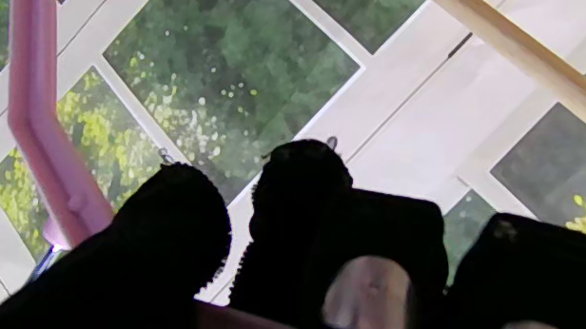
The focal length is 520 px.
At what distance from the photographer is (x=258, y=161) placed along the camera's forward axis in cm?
47.3

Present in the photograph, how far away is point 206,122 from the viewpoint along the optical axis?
0.492 m

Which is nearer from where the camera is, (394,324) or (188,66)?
(394,324)

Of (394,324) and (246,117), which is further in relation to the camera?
(246,117)

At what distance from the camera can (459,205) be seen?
1.436ft

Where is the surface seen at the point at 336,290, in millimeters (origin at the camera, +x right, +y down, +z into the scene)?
(6, 17, 70)

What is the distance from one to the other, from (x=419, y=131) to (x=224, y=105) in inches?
7.13

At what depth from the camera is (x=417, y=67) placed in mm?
458

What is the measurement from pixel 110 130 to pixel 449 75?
0.328 meters

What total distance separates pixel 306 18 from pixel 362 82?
80mm

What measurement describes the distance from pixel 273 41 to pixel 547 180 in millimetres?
267

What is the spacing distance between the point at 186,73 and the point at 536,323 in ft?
1.552

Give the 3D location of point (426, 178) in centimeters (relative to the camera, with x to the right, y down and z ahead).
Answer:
(11.5, 1.2, 44.5)

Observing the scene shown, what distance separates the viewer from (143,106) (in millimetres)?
515

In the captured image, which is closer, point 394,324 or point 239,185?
point 394,324

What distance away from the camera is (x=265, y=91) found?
479 millimetres

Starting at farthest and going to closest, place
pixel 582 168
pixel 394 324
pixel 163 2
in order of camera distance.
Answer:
pixel 163 2 → pixel 582 168 → pixel 394 324

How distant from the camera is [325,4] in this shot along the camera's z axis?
1.561ft

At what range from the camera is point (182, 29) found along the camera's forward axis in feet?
1.681

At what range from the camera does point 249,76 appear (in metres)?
0.485

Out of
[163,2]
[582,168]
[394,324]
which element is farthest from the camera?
[163,2]

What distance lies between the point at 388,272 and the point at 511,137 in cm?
40.6

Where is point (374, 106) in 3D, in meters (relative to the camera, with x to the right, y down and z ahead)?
(0.072, -0.051, 0.459)
